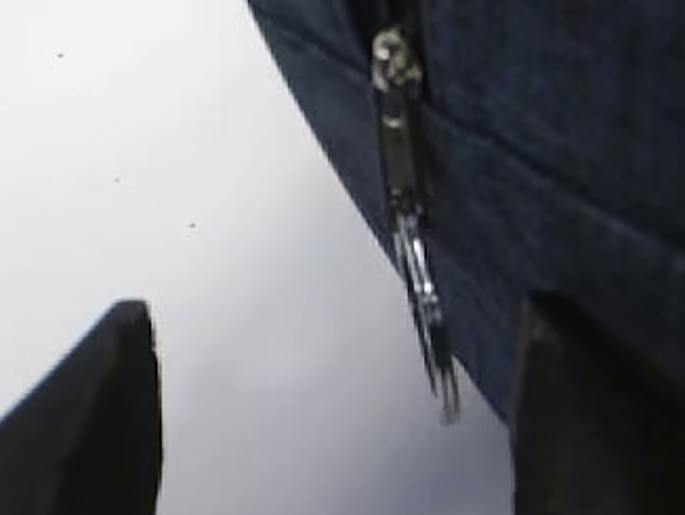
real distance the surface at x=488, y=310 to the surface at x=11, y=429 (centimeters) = 7.4
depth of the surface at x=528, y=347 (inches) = 4.2
